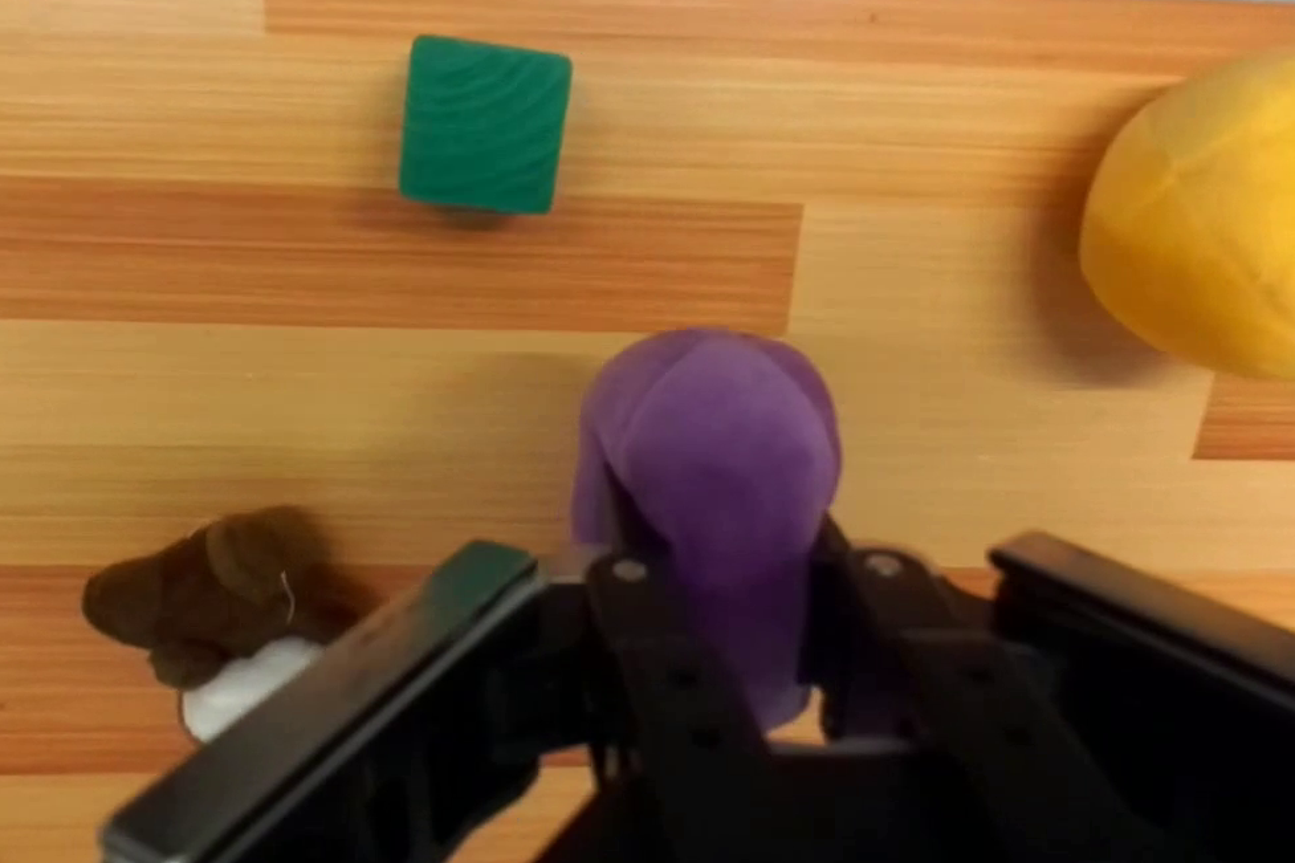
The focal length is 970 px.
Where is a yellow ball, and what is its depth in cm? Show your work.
Position in the image: (1259, 212)
Edge pixels: (1232, 62), (1232, 374)
Apparent size = 374 - 62 = 312 px
Actual size: about 6.2 cm
Distance = focal length * actual size / apparent size = 970 * 6.2 / 312 = 19.3 cm
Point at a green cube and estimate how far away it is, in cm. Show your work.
Position in the image: (485, 126)
Edge pixels: (472, 209), (494, 44)
Apparent size = sqrt((494 - 472)^2 + (209 - 44)^2) = 166 px
Actual size: about 3.0 cm
Distance = focal length * actual size / apparent size = 970 * 3.0 / 166 = 17.5 cm
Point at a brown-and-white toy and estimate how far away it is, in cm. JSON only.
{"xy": [227, 599], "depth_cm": 22.1}
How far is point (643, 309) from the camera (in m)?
0.231
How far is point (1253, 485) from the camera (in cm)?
26.0
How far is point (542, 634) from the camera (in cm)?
12.2
